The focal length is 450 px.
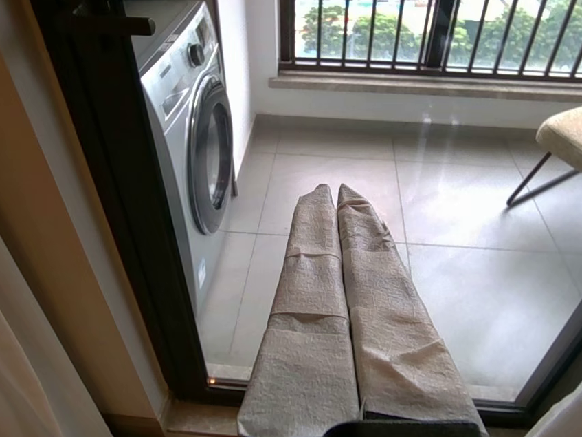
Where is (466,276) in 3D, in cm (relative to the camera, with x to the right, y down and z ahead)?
(62.2, 21.1, 157.6)

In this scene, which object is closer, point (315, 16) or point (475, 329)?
point (475, 329)

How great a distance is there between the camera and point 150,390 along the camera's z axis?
104.7 cm

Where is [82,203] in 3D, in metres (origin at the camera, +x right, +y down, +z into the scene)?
(-0.332, -0.023, 0.719)

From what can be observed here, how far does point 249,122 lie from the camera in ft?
6.837

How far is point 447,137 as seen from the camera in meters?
2.142

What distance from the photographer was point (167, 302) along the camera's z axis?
0.945 meters

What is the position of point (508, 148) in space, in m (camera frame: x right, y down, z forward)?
(1.012, -0.321, 2.075)

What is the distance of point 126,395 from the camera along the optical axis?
1.023 m

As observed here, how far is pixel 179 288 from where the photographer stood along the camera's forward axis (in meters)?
0.913

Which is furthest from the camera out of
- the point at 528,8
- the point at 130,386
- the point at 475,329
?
the point at 528,8

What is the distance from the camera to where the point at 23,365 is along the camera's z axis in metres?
0.732

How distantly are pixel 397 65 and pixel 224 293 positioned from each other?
135.9 cm

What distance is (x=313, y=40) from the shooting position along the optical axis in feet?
6.913

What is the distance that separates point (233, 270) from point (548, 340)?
1048mm

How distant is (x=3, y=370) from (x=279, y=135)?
63.47 inches

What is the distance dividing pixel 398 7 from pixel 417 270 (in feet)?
3.817

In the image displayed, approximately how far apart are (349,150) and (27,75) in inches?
64.11

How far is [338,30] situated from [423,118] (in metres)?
0.575

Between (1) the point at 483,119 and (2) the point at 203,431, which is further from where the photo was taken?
(1) the point at 483,119

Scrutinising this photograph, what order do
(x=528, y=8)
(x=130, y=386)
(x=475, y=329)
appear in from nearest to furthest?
(x=130, y=386) < (x=475, y=329) < (x=528, y=8)

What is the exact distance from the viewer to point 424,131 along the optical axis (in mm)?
2169
